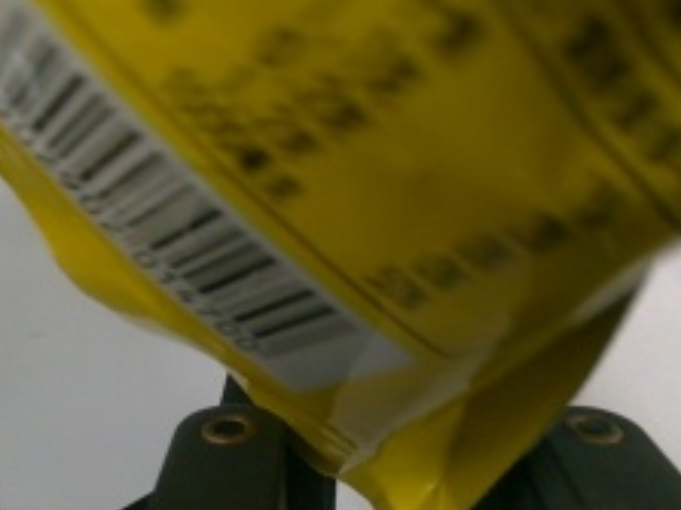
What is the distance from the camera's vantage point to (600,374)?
0.162m

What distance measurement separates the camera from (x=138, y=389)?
6.59 inches

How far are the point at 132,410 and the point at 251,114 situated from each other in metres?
0.137

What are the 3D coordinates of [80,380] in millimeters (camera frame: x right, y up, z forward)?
(-68, -33, 170)

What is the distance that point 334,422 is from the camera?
0.210 ft

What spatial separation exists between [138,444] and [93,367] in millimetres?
27

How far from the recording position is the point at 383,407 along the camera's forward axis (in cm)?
6.0

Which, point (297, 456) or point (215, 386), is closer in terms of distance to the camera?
point (297, 456)

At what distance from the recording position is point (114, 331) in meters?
0.179

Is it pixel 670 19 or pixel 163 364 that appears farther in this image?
pixel 163 364

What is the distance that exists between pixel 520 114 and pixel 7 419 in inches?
6.41

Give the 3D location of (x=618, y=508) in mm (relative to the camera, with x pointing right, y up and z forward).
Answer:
(26, -24, 62)

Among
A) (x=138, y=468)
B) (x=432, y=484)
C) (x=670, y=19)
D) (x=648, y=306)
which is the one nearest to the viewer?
(x=670, y=19)

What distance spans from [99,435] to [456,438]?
0.121 m

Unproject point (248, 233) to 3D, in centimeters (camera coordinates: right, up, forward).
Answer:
(-0.7, 0.2, 4.9)

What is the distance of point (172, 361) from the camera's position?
0.172 m

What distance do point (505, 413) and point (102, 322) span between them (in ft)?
0.472

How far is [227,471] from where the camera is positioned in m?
0.067

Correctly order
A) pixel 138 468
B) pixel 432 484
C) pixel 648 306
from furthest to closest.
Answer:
1. pixel 648 306
2. pixel 138 468
3. pixel 432 484

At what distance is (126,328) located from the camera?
0.179 metres

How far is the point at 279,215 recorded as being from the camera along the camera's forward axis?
4.7 cm

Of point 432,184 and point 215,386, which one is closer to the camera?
point 432,184
